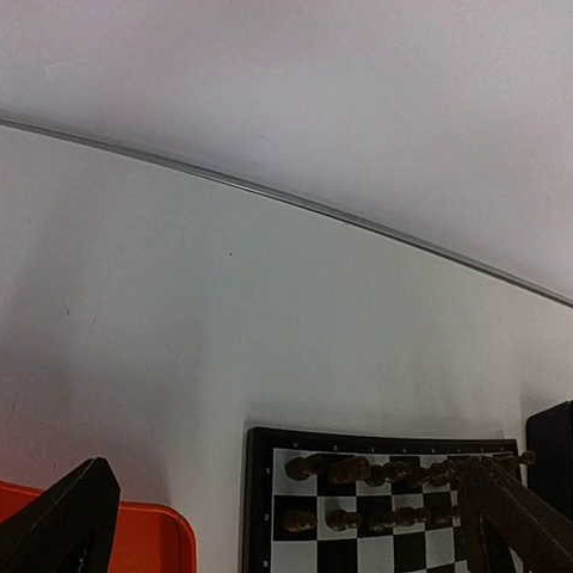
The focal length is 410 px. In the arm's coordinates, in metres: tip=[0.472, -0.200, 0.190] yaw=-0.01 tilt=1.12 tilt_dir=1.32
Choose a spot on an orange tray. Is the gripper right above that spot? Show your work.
Orange tray: at (167, 537)
Going straight down, the gripper lands at: (182, 508)
Offset right in the picture ~ 0.002 m
Offset up in the picture ~ -0.018 m
Picture right, in the arm's axes = (cos(yaw), sin(yaw)) = (cos(-0.01), sin(-0.01)) = (1.000, -0.010)
Picture up, in the arm's axes = (-sin(yaw), cos(yaw)) = (0.010, 1.000)
Move = offset right * picture right + offset up * picture up = 0.002 * (1.000, -0.010) + (-0.018) * (0.010, 1.000) = (0.002, -0.018) m
New position = tip + move = (0.472, -0.200) + (0.002, -0.018) = (0.474, -0.218) m
Distance to move = sqrt(0.002**2 + (-0.018)**2) = 0.018 m
Lined up (within 0.02 m)? 0.018 < 0.02, so yes
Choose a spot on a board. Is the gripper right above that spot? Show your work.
Board: at (430, 548)
Going straight down, the gripper lands at: (182, 508)
Offset right in the picture ~ 0.198 m
Offset up in the picture ~ -0.031 m
Picture right, in the arm's axes = (cos(yaw), sin(yaw)) = (cos(-0.01), sin(-0.01)) = (1.000, -0.010)
Picture up, in the arm's axes = (-sin(yaw), cos(yaw)) = (0.010, 1.000)
Move = offset right * picture right + offset up * picture up = 0.198 * (1.000, -0.010) + (-0.031) * (0.010, 1.000) = (0.198, -0.033) m
New position = tip + move = (0.472, -0.200) + (0.198, -0.033) = (0.670, -0.233) m
Distance to move = sqrt(0.198**2 + (-0.033)**2) = 0.201 m
Lined up (within 0.02 m)? 0.201 >= 0.02, so no
